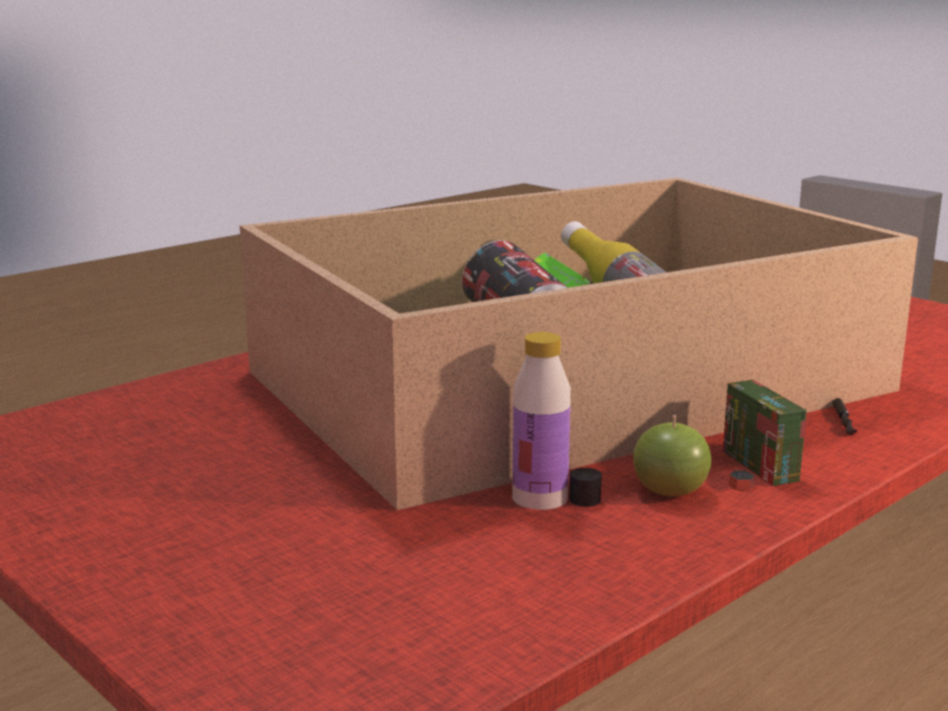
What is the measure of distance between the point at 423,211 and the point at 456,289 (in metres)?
0.110

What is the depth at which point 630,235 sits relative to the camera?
151.1cm

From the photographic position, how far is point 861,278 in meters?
1.181

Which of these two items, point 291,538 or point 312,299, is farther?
point 312,299

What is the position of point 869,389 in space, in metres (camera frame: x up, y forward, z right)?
(-0.036, 1.235, 0.422)

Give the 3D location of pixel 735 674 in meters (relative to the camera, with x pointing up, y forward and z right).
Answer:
(-0.655, 2.374, 0.535)

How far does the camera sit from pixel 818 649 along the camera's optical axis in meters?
2.461

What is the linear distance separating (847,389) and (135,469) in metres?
0.724

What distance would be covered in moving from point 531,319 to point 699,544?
23.6 centimetres

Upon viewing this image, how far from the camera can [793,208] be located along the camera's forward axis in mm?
1343

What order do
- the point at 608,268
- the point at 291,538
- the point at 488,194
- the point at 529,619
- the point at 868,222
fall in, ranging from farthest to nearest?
1. the point at 488,194
2. the point at 868,222
3. the point at 608,268
4. the point at 291,538
5. the point at 529,619

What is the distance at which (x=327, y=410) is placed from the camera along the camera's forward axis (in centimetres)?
110.6

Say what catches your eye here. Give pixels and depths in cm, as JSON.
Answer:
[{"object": "cylinder", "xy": [585, 487], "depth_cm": 98.7}, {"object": "box", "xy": [764, 432], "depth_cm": 103.2}]

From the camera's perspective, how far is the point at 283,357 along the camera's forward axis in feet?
3.937

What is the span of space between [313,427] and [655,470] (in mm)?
356

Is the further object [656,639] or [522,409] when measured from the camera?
[522,409]

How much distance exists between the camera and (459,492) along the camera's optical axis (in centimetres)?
101.4

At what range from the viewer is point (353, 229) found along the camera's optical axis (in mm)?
1320
